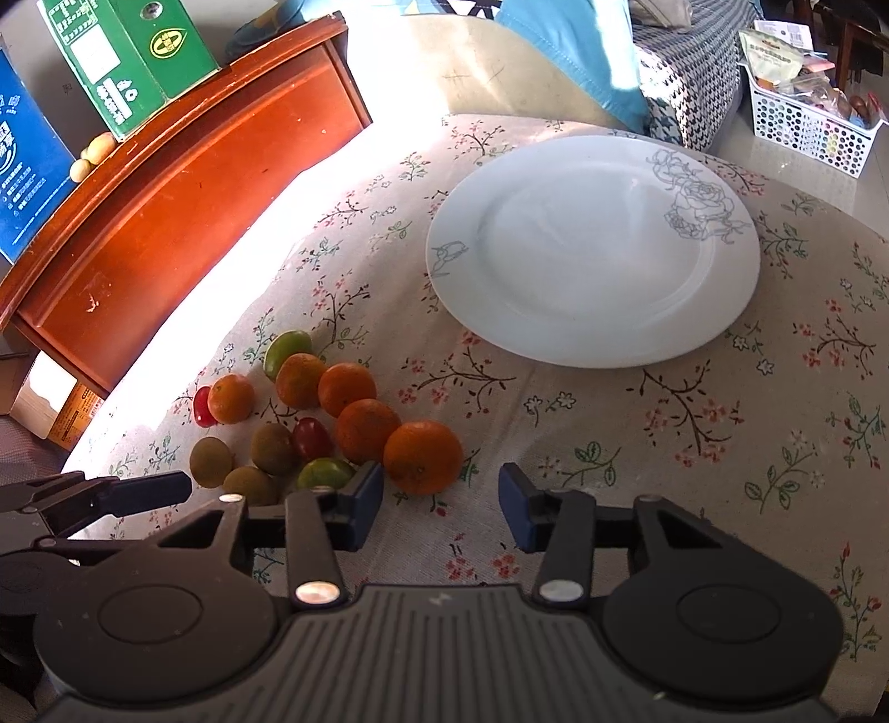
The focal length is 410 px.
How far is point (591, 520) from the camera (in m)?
0.079
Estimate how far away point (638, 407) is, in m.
0.171
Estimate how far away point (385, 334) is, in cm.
24.2
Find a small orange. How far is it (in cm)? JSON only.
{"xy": [424, 455], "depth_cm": 16.4}
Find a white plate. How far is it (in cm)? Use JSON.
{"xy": [597, 252], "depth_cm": 21.9}
